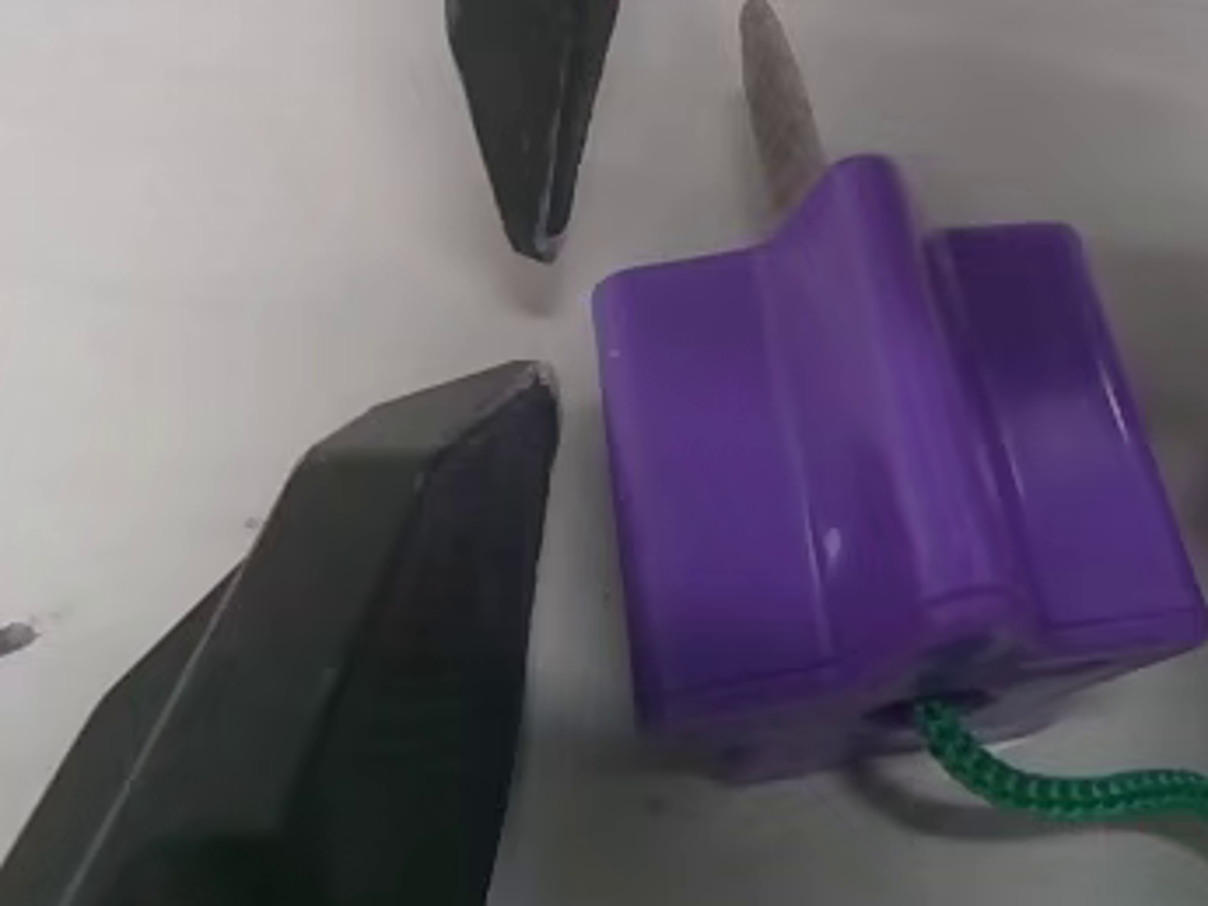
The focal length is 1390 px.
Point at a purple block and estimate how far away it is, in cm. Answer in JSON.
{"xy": [891, 494], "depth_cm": 7.3}
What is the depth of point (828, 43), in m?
0.120
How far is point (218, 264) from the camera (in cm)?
10.5
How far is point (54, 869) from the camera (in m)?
0.055
